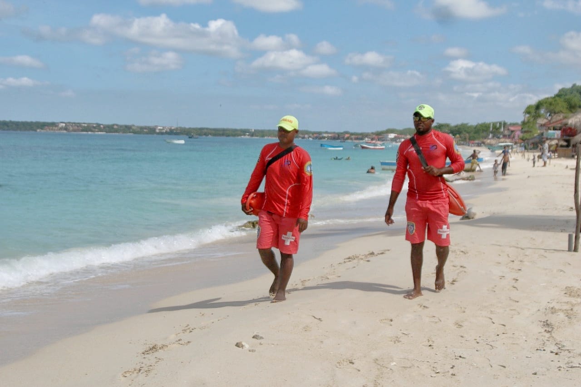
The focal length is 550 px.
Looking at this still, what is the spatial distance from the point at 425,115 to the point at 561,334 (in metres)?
2.19

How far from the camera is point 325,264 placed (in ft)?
27.5

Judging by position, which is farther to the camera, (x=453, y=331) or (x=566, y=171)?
(x=566, y=171)

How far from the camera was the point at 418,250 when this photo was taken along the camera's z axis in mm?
5348

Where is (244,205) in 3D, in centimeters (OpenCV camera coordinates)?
(-46, 12, 542)

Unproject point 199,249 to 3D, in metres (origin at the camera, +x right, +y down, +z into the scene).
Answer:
(-1.81, 1.12, 10.95)

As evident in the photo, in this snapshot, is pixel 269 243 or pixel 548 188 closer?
pixel 269 243

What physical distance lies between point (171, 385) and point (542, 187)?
67.6 feet

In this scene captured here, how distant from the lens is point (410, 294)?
536 centimetres

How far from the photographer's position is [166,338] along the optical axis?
4734 mm

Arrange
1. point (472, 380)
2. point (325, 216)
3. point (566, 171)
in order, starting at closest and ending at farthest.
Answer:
1. point (472, 380)
2. point (325, 216)
3. point (566, 171)

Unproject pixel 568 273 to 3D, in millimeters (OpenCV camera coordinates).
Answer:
(3109, 900, 6129)

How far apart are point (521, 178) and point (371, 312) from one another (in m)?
26.1

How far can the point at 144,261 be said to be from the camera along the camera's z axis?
9.76 metres

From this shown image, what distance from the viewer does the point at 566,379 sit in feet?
11.1

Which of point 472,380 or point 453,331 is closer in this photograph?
point 472,380

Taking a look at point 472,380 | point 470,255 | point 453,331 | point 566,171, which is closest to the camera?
point 472,380

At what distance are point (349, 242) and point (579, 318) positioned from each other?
625cm

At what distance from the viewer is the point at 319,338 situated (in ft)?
13.9

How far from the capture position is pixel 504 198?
18141mm

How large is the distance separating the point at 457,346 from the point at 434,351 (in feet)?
0.67

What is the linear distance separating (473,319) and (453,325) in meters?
0.26

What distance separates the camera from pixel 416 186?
5.27 m
